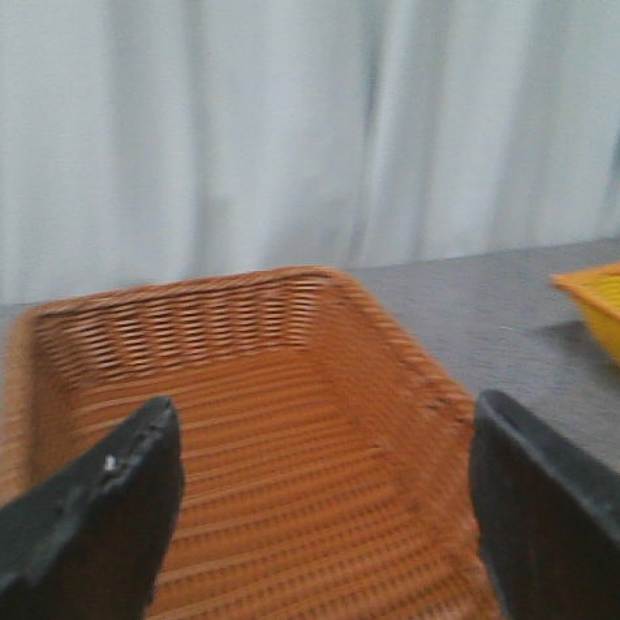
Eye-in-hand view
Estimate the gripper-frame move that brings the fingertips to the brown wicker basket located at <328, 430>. 0.6 centimeters to the right / 16.2 centimeters down / 26.0 centimeters forward
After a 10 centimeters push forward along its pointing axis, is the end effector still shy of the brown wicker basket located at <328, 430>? yes
